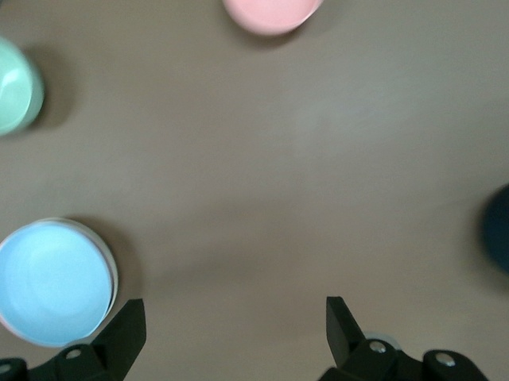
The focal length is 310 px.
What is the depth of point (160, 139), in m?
0.496
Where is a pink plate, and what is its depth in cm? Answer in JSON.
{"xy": [267, 17], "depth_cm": 45.3}
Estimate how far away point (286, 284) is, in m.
0.503
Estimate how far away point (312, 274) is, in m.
0.497
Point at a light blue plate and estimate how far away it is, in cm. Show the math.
Pixel: (57, 287)
Edge pixels: (58, 221), (58, 346)
Span in pixels = 346 − 221 = 125 px
Actual span ≈ 19.9 cm
Distance from the camera = focal length × actual span / span in pixels = 310 × 19.9 / 125 = 49.4 cm
